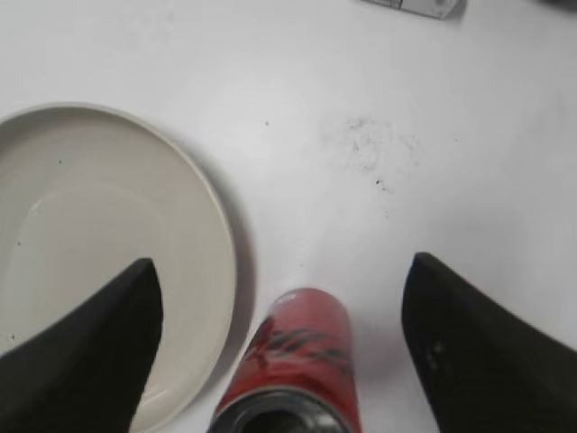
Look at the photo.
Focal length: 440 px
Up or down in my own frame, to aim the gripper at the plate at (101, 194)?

Down

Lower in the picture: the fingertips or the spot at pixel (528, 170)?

The fingertips

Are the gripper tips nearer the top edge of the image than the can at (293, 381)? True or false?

True

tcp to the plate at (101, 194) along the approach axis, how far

0.154 m

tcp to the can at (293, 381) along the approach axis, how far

0.014 m

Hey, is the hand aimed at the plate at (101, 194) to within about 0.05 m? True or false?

False

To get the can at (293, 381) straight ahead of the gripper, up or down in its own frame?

Down

